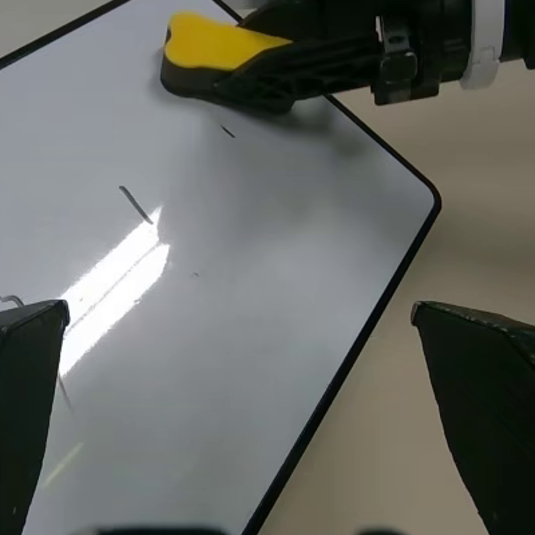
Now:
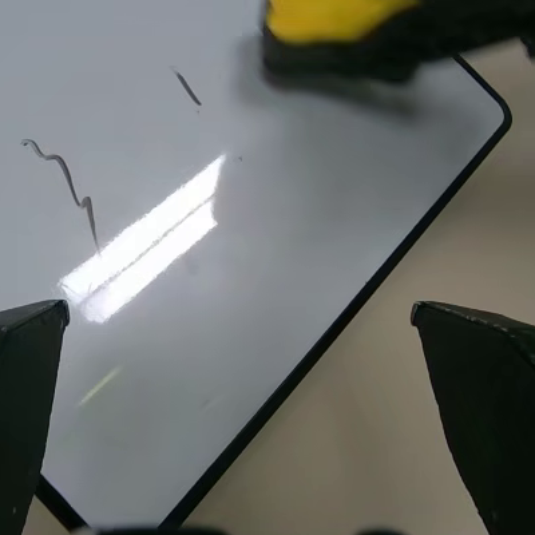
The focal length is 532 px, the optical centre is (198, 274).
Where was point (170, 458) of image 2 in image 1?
out of view
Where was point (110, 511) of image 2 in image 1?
out of view
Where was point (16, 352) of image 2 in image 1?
on the gripper
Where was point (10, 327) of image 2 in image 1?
on the gripper
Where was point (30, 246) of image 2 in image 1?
out of view
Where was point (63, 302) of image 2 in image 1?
on the gripper
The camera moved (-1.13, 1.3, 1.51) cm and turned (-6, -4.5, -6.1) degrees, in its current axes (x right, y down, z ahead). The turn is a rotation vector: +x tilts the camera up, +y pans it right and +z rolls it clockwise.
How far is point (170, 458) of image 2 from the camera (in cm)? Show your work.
In image 1: out of view, so can't triangulate
Depth ≈ 16.3 cm
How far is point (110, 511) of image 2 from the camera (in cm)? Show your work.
In image 1: out of view, so can't triangulate
Depth ≈ 15.3 cm
